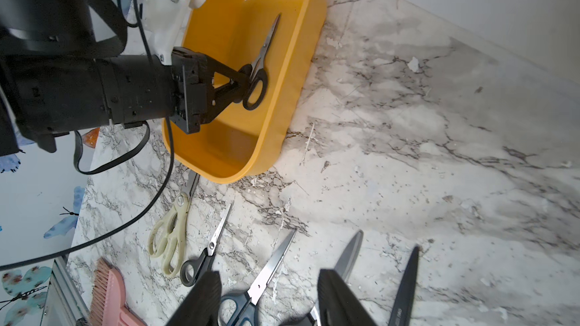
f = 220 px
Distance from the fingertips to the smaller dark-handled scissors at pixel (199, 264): 24.9 centimetres.
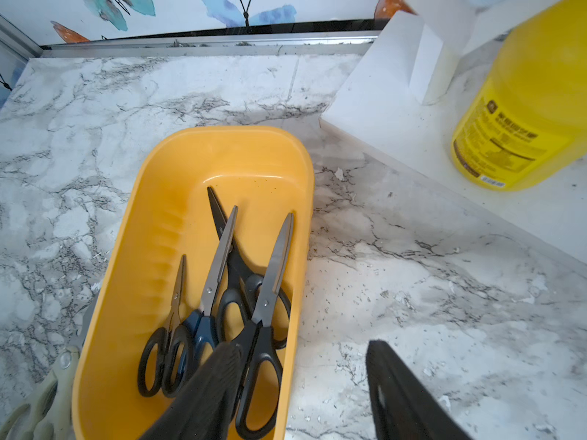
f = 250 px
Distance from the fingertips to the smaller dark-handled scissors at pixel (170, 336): 18.0 centimetres.
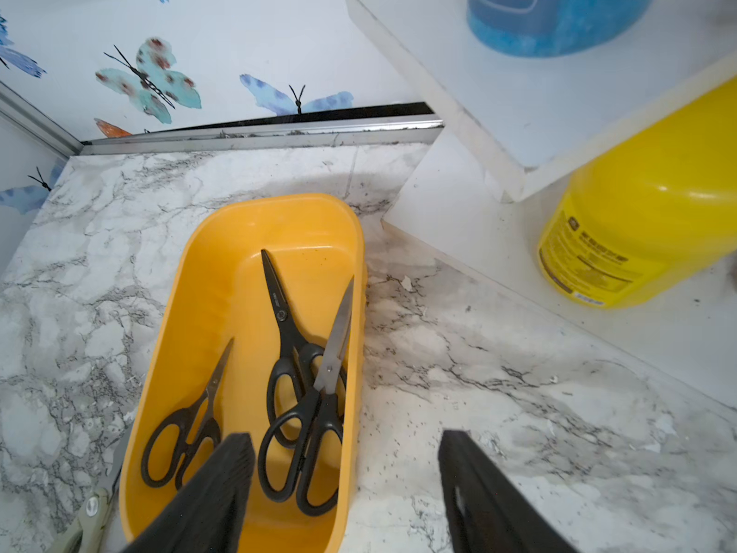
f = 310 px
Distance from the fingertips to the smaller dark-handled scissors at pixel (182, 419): 19.7 centimetres.
